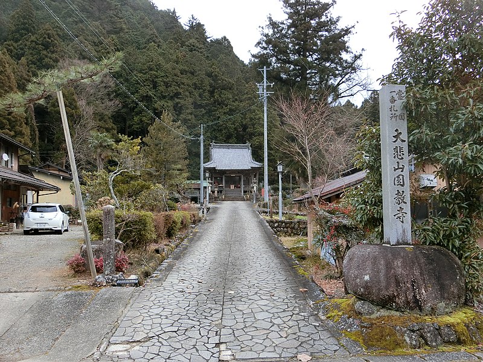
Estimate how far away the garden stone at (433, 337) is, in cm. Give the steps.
Endpoints: (425, 326), (439, 346)
Actual size ≈ 30.5 cm
Size in pixels = √((439 − 425)² + (346 − 326)²) = 24 px
Focal length ≈ 320 px
Distance from the camera = focal length × actual size ÷ size in pixels = 320 × 30.5 ÷ 24 = 406.7 cm
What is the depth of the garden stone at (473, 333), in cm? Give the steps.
Endpoints: (469, 324), (479, 341)
Actual size ≈ 25.7 cm
Size in pixels = √((479 − 469)² + (341 − 324)²) = 20 px
Distance from the camera = focal length × actual size ÷ size in pixels = 320 × 25.7 ÷ 20 = 411.2 cm
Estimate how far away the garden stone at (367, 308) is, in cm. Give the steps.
Endpoints: (353, 303), (376, 313)
Actual size ≈ 32.9 cm
Size in pixels = √((376 − 353)² + (313 − 303)²) = 25 px
Distance from the camera = focal length × actual size ÷ size in pixels = 320 × 32.9 ÷ 25 = 421.1 cm
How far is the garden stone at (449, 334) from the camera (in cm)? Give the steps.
Endpoints: (439, 334), (456, 334)
Actual size ≈ 20.4 cm
Size in pixels = 456 − 439 = 17 px
Distance from the camera = focal length × actual size ÷ size in pixels = 320 × 20.4 ÷ 17 = 384.0 cm
